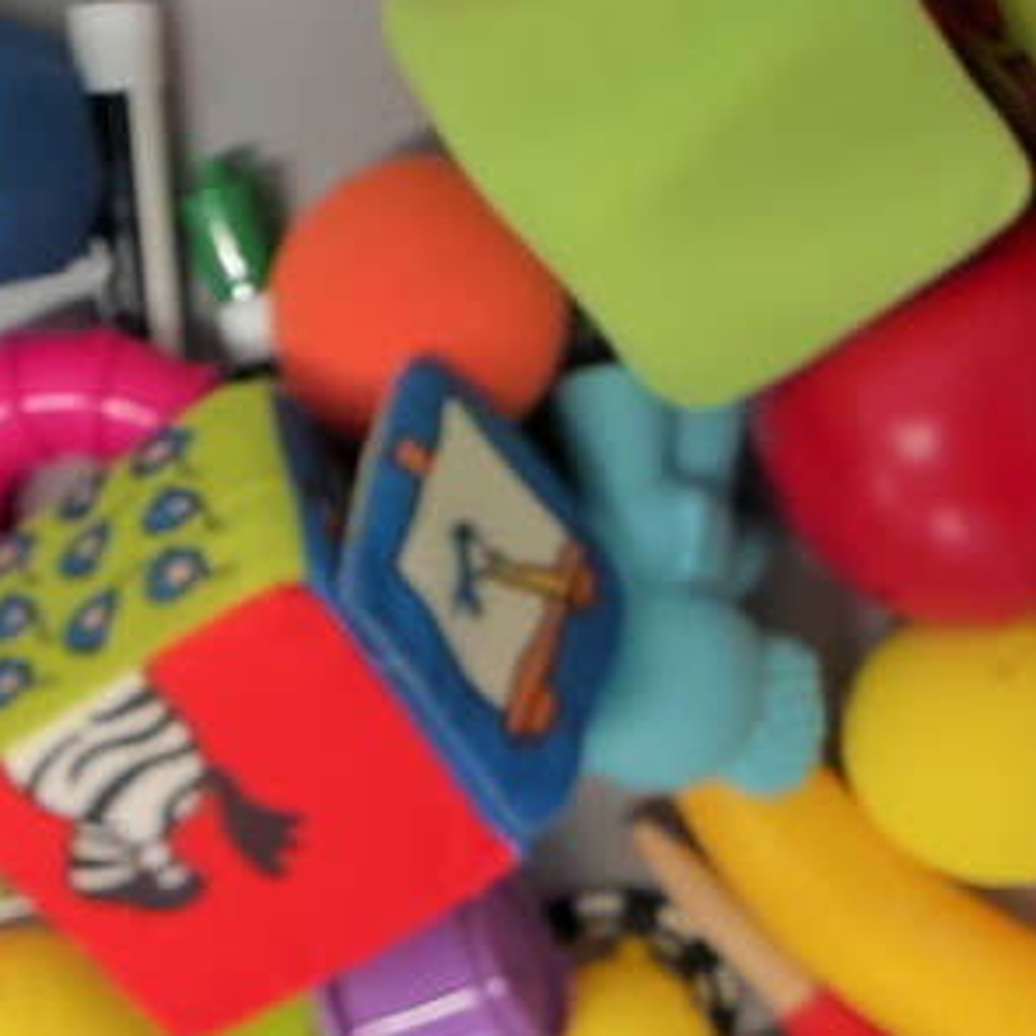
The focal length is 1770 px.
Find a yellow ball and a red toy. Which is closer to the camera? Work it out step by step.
Yellow ball: at (1002, 747), depth: about 36.9 cm
Red toy: at (971, 463), depth: about 33.5 cm
Compare the depths: 33.5 < 36.9
Answer: red toy
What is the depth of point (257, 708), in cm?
29.0
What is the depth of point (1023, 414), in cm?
33.2
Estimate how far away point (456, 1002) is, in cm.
37.0
